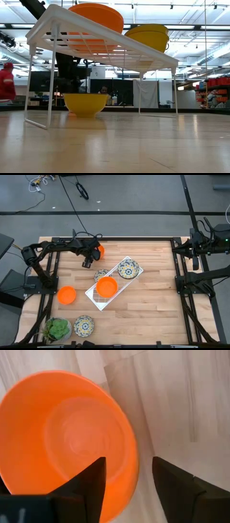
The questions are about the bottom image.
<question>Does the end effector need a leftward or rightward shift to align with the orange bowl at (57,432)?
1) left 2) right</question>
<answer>1</answer>
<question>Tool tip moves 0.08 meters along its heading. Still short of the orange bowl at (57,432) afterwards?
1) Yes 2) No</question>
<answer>2</answer>
